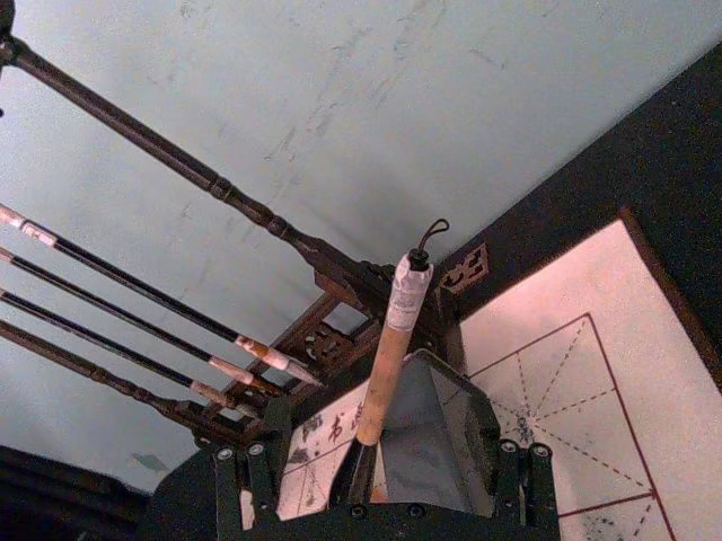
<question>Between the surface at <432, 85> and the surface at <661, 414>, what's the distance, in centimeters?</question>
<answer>25.1 cm.</answer>
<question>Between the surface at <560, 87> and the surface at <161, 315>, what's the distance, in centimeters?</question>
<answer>47.8 cm.</answer>
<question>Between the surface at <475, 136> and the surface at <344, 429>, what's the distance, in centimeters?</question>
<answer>28.0 cm.</answer>
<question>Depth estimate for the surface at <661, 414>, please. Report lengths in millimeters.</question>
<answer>194 mm.</answer>
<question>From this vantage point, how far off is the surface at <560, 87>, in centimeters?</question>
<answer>31.6 cm.</answer>
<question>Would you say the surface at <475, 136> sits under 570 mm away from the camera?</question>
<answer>Yes.</answer>
